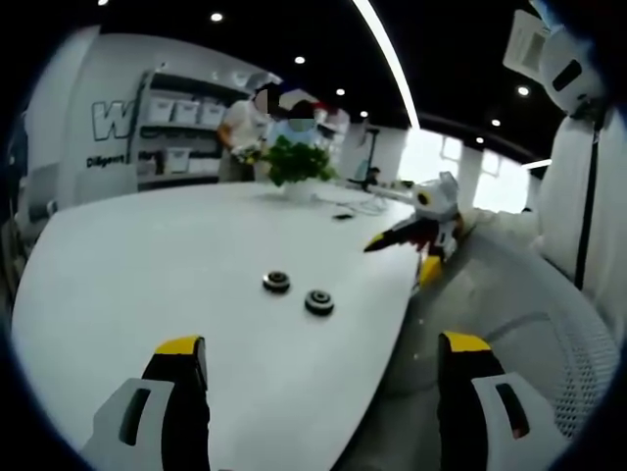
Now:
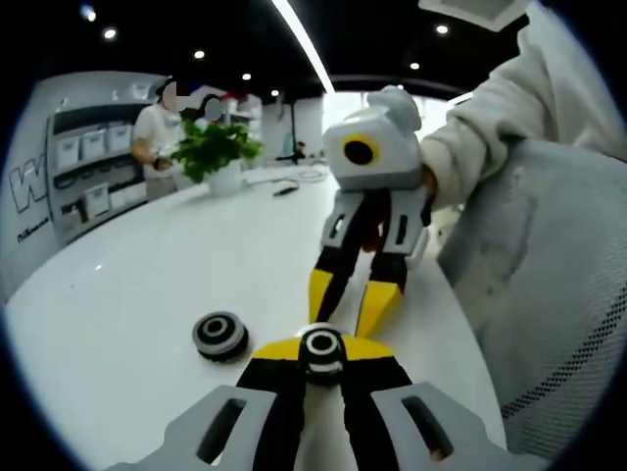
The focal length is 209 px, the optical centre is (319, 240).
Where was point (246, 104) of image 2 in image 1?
[335, 117]
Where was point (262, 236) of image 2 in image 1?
[314, 244]
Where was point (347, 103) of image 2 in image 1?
[429, 142]
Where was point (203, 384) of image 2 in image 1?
[260, 297]
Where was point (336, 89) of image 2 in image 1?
[421, 126]
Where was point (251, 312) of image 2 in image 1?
[294, 278]
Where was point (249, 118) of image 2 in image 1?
[334, 131]
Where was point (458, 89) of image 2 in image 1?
[533, 155]
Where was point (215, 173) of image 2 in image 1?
[293, 183]
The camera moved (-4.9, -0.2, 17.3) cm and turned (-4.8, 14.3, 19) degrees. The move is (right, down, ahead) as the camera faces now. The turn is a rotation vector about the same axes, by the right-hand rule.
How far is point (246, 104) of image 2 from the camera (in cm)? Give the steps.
In image 1: (335, 117)
Lens distortion: too large to triangulate
Estimated depth ≈ 353.6 cm
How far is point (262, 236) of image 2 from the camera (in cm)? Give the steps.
In image 1: (314, 244)
Lens distortion: small
Corrected for the turn = (314, 244) rotated by (4.8, -14.3, -19) degrees = (260, 237)
Disparity in x = 260 - 262 = -2 px, too small to triangulate
Estimated depth ≈ 33.4 cm
